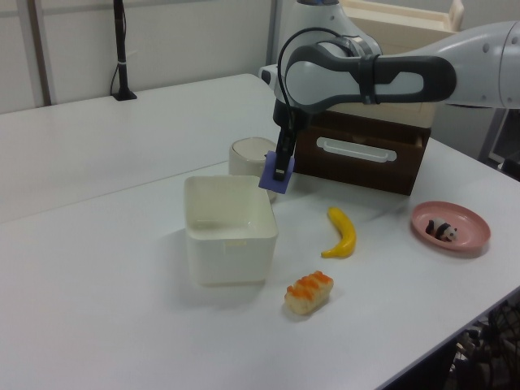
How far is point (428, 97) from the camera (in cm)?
64.6
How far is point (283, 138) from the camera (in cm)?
93.6
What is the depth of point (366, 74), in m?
0.676
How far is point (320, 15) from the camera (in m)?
0.783
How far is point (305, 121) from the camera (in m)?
0.920
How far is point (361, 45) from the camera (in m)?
0.772
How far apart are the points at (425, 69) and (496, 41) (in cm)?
8.7
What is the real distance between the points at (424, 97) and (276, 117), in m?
0.336
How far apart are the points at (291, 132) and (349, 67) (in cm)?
25.9
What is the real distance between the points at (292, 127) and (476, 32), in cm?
37.1
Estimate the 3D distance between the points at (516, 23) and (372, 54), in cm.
21.8
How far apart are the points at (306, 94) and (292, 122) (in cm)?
18.1
